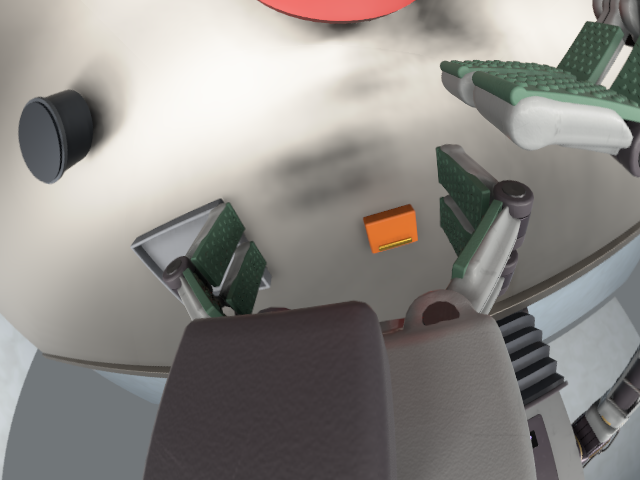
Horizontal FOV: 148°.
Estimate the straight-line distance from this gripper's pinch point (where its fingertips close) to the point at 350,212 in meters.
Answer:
0.092

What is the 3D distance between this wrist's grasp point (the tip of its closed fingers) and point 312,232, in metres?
0.104

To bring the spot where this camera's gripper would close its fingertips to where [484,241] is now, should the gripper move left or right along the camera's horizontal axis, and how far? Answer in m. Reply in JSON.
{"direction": "right", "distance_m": 0.034}

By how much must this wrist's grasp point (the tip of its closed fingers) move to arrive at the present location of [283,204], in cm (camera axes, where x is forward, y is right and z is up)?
(8.2, -4.3, 1.6)

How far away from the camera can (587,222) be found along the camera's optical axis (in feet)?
0.804

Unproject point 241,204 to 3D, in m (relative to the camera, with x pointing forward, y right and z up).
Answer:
(0.214, -0.070, 0.032)

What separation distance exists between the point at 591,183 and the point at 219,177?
48.6cm

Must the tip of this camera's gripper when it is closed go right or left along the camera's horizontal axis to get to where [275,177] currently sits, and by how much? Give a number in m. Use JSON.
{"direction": "left", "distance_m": 0.048}

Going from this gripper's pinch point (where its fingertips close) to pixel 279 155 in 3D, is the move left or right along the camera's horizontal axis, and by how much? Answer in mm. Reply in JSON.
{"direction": "left", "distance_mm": 43}

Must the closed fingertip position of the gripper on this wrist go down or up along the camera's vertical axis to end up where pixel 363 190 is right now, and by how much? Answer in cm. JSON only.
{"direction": "up", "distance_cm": 2.8}

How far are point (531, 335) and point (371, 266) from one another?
37.1 centimetres

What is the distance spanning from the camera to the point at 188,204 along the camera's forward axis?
0.688ft

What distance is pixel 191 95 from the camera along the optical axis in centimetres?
14.9

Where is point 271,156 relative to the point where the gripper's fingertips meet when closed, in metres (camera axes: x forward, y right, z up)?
(0.053, -0.049, 0.051)

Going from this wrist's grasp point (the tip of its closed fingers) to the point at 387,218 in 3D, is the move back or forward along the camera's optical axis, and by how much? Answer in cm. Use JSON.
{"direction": "forward", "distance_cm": 8.0}

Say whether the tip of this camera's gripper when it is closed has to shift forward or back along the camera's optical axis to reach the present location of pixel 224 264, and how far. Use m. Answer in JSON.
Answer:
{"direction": "back", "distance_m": 0.018}

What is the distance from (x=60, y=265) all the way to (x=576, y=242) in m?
0.899

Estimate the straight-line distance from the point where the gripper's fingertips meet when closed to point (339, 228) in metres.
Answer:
0.101

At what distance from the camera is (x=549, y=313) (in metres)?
2.213

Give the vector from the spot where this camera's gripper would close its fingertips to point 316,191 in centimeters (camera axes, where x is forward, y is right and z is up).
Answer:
(7.5, -1.4, 2.6)
